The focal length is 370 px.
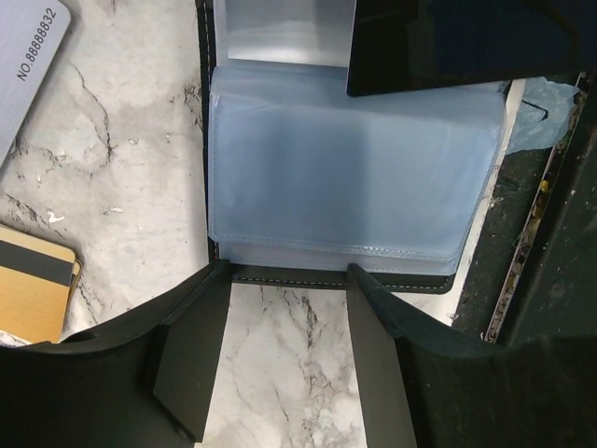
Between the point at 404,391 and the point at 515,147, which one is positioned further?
the point at 515,147

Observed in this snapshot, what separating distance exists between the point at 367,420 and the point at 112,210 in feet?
0.393

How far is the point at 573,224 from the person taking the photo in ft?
0.502

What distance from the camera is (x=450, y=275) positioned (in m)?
0.150

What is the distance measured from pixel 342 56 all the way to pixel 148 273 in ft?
0.382

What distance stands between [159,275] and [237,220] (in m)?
0.052

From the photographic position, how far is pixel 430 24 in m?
0.096

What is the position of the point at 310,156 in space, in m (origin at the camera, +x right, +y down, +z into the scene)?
(0.003, -0.024, 0.121)

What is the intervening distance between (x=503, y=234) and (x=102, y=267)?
18.3 cm

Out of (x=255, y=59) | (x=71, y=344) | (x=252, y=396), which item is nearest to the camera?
(x=71, y=344)

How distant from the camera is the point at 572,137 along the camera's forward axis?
145mm

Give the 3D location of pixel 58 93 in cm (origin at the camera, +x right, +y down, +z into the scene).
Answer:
(-8.4, -4.6, 12.5)

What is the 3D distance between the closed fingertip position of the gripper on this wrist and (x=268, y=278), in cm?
0.9

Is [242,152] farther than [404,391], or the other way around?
[242,152]

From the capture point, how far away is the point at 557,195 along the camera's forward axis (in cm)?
15.2

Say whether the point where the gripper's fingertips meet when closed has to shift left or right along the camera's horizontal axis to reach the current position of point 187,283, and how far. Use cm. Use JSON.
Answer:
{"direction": "left", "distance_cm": 3.0}

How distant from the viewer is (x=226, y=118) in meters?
0.116

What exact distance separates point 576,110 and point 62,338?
0.807 ft

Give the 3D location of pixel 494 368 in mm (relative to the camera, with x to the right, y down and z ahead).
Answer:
(23, 16, 42)

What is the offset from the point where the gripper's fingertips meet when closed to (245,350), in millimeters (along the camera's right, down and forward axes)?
(-21, 41, 29)

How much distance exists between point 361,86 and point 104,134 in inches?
3.65

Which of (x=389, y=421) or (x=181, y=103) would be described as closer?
(x=389, y=421)

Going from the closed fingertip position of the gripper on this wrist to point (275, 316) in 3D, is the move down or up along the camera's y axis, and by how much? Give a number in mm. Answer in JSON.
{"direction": "down", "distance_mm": 22}

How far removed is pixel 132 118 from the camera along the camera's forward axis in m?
0.129

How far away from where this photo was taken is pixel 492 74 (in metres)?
0.101

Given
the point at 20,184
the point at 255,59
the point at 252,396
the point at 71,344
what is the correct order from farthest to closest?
the point at 252,396
the point at 20,184
the point at 255,59
the point at 71,344

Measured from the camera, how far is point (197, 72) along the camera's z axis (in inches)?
4.83
